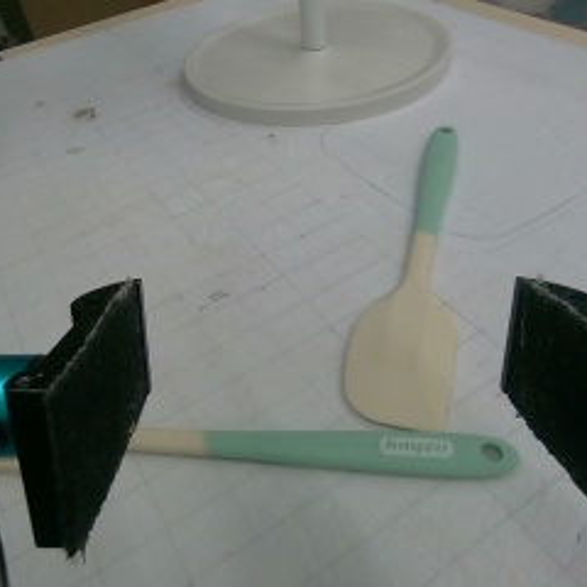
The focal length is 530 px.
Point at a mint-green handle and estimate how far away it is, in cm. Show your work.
Position in the image: (387, 453)
Edge pixels: (206, 446), (516, 458)
Span in pixels = √((516 - 206)² + (458 - 446)²) = 310 px
Actual span ≈ 10.4 cm
Depth = focal length × actual span / span in pixels = 530 × 10.4 / 310 = 17.8 cm
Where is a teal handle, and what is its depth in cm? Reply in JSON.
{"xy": [441, 145], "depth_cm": 30.6}
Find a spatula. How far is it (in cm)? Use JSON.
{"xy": [399, 368], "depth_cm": 20.6}
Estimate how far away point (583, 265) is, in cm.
23.5
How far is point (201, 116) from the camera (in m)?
0.377
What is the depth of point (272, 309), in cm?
23.8
